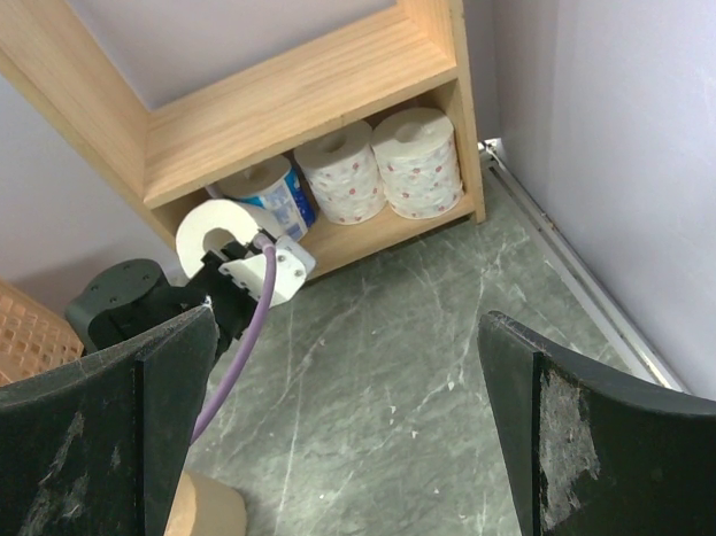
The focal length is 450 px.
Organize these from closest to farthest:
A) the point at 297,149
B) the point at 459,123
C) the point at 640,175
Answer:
the point at 640,175, the point at 459,123, the point at 297,149

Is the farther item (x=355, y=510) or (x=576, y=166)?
(x=576, y=166)

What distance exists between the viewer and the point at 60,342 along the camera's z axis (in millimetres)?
672

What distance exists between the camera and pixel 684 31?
13.55 inches

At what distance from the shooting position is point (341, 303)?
2.240 feet

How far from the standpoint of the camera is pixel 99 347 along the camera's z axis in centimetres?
30.7

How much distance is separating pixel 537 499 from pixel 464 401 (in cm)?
46.1

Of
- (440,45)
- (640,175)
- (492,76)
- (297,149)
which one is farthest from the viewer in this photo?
(492,76)

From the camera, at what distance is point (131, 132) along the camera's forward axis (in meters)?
0.538

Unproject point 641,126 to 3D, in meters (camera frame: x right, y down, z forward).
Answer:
(0.276, -0.137, 0.430)

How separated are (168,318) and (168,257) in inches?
20.61

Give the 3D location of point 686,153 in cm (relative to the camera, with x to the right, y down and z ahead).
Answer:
(28.8, -10.1, 38.8)

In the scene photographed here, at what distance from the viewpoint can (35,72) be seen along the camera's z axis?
0.399 m

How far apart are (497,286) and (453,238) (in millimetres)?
111

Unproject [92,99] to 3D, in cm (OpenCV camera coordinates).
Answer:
(-28.3, -18.0, 47.9)

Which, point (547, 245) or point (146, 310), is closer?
point (146, 310)

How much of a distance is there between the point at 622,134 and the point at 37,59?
0.572 meters

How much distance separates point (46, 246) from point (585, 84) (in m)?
0.820

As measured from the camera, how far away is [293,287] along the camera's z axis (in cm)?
38.8

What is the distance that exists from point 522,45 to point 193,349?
24.50 inches

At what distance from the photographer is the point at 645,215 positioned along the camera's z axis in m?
0.475

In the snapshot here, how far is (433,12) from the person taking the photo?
0.482 meters

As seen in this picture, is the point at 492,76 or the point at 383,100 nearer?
the point at 383,100
